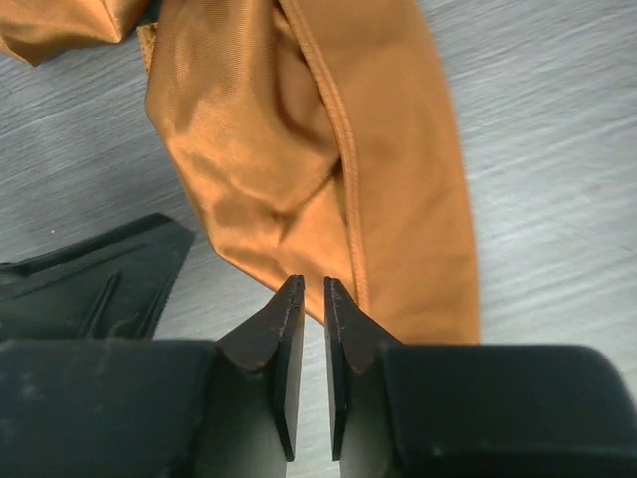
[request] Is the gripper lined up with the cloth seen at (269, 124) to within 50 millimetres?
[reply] yes
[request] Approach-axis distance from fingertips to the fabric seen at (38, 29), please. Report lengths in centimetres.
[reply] 12.6 centimetres or so.
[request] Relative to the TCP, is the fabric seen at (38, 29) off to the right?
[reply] no
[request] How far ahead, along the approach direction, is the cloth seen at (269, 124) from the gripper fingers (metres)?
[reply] Looks like 0.069 metres.
